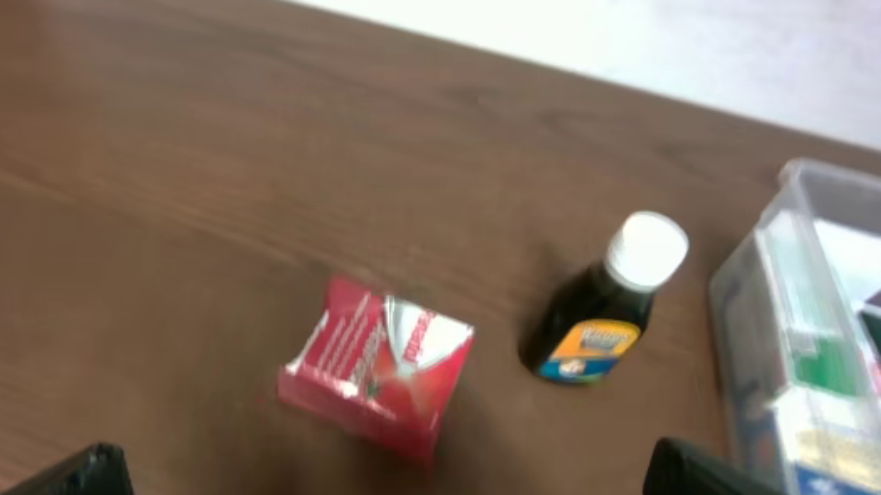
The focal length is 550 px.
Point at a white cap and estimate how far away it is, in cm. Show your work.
Position in the image: (648, 247)
Endpoints: (622, 283), (669, 220)
Apparent size = √((669 − 622)² + (283 − 220)²) = 79 px
Physical size ≈ 3.6 cm
Depth = focal length × physical size ÷ apparent size = 550 × 3.6 ÷ 79 = 25.1 cm
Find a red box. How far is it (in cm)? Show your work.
Position in the image: (373, 375)
Endpoints: (308, 341), (451, 395)
Apparent size = √((451 − 308)² + (395 − 341)²) = 153 px
Physical size ≈ 7.6 cm
Depth = focal length × physical size ÷ apparent size = 550 × 7.6 ÷ 153 = 27.3 cm
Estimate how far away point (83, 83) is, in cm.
45.6
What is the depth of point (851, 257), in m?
0.339
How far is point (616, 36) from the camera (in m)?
0.535
